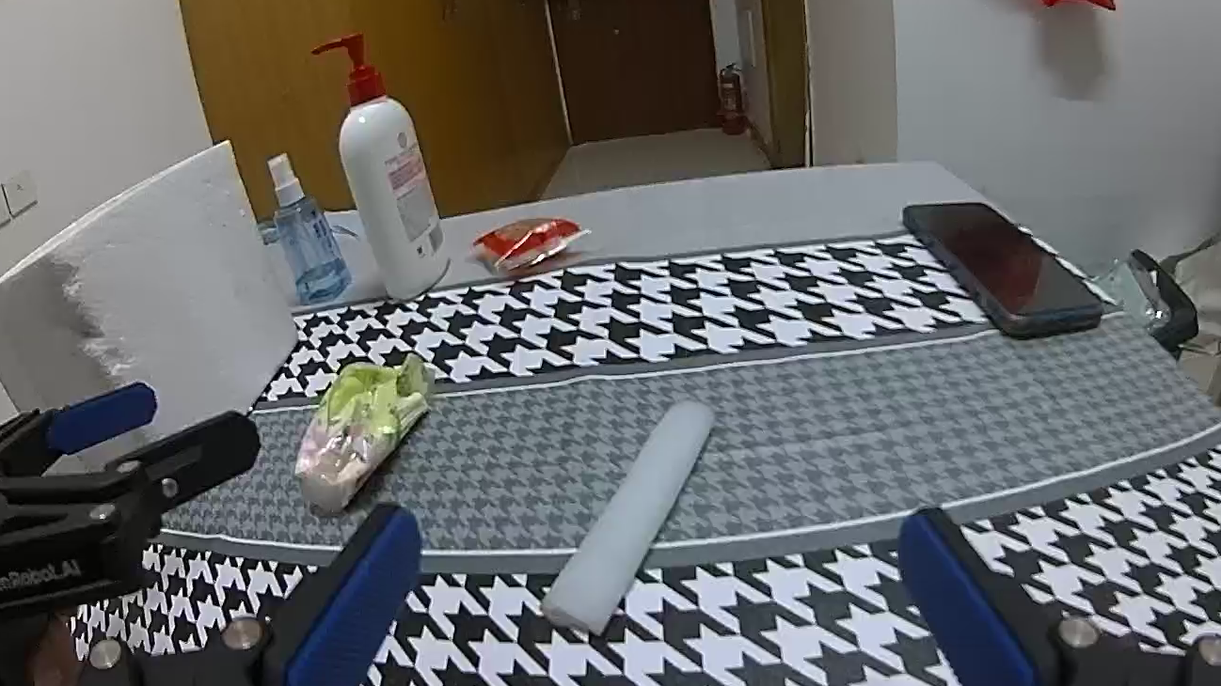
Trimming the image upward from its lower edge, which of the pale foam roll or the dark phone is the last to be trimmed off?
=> The dark phone.
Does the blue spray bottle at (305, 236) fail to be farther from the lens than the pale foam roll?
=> No.
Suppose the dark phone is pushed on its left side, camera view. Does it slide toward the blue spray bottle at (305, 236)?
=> No.
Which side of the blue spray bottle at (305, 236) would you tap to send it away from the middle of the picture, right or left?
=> Right.
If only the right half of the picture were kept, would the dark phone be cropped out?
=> No.
